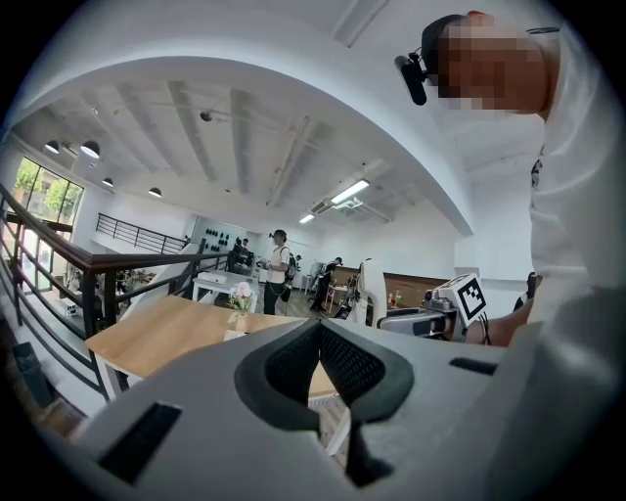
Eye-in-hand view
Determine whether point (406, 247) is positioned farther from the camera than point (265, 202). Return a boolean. false
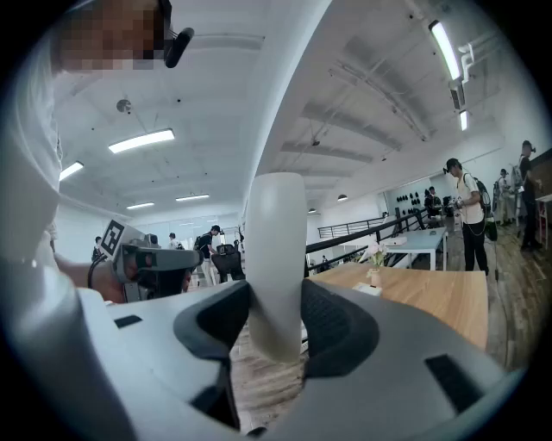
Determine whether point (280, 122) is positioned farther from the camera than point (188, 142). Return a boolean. false
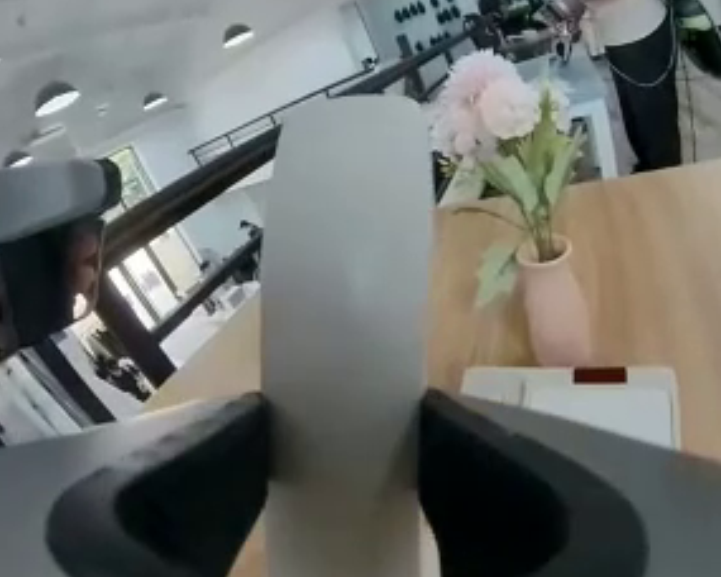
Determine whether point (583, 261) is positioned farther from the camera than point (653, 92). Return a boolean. false
